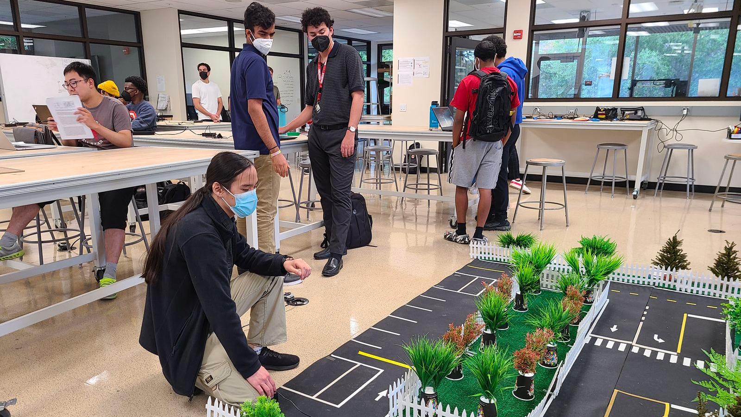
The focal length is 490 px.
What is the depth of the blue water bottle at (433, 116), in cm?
474.2
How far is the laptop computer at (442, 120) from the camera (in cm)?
439.8
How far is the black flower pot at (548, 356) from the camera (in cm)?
189.4
